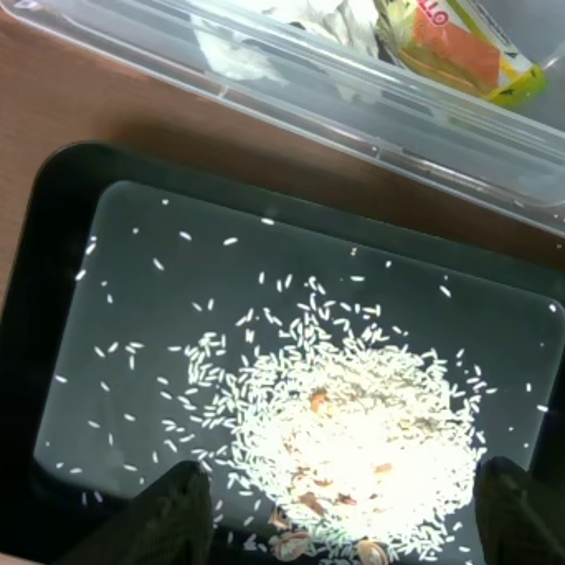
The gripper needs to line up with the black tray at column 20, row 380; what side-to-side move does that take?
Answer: left: 0.153 meters
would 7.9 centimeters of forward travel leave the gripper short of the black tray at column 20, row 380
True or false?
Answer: true
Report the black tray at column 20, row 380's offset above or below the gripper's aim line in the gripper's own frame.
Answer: down: 0.077 meters
